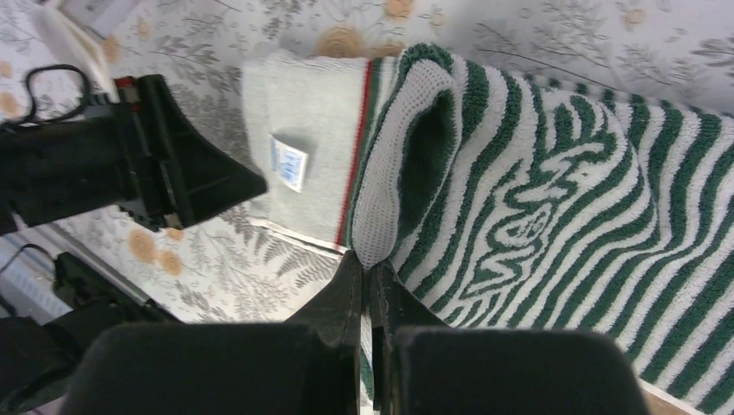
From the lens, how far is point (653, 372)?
24.3 centimetres

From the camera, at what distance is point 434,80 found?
0.389 feet

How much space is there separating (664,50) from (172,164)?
308mm

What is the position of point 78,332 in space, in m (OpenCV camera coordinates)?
(-0.304, 0.125, 0.386)

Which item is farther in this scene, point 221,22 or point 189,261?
point 189,261

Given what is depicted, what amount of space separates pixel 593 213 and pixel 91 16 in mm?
312

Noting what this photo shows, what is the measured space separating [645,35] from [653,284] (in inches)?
5.98

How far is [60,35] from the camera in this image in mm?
222

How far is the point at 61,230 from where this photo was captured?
44.6 centimetres

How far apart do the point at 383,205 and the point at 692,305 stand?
227mm

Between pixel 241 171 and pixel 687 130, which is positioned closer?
pixel 687 130

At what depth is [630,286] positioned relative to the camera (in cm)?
23.7

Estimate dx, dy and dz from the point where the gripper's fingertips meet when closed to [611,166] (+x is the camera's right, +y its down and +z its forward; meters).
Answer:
(0.136, -0.043, 0.059)

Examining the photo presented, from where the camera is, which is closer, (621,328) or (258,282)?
(621,328)

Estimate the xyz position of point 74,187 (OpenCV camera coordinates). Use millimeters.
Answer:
(-170, -14, 214)

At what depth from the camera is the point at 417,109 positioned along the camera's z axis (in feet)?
0.39

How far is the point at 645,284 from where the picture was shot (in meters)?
0.23

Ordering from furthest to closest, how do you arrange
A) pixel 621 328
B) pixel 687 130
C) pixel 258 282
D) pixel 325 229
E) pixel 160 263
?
pixel 160 263, pixel 258 282, pixel 325 229, pixel 621 328, pixel 687 130

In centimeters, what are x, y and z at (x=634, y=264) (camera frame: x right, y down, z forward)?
(16.6, 3.3, 23.3)

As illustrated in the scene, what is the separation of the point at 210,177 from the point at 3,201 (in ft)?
0.36

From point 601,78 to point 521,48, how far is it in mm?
53

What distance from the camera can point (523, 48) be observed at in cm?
24.5

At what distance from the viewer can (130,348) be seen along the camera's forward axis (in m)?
0.03

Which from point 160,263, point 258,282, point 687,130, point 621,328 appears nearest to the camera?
point 687,130

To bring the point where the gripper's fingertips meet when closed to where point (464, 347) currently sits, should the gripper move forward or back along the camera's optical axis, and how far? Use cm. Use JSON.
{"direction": "back", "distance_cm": 11.7}

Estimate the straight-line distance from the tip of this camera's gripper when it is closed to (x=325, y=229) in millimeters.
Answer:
175

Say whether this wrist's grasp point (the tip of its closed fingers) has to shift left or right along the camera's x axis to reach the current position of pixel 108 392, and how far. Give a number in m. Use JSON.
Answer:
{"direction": "left", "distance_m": 0.020}
